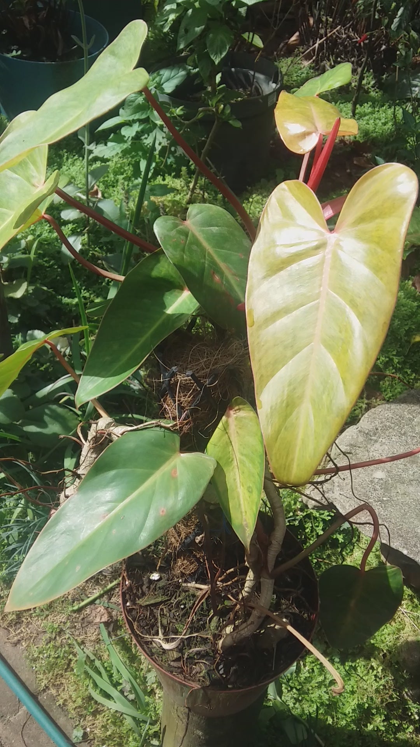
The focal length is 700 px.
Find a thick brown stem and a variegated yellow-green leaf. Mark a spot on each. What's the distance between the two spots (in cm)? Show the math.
Thick brown stem: pixel (264, 579), depth ≈ 89.6 cm
Variegated yellow-green leaf: pixel (322, 309), depth ≈ 61.2 cm
Offset in the image plane ≈ 31.9 cm
Depth offset = 89.6 - 61.2 = 28.4 cm
Straight-line distance = sqrt(offset in the image plane^2 + depth offset^2) = sqrt(31.9^2 + 28.4^2) = 42.7 cm
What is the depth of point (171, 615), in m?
1.002
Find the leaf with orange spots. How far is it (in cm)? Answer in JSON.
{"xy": [113, 513], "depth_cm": 72.3}
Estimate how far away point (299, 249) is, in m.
0.652
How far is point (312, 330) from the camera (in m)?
0.606
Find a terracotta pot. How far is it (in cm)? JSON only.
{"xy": [213, 694], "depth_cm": 91.6}
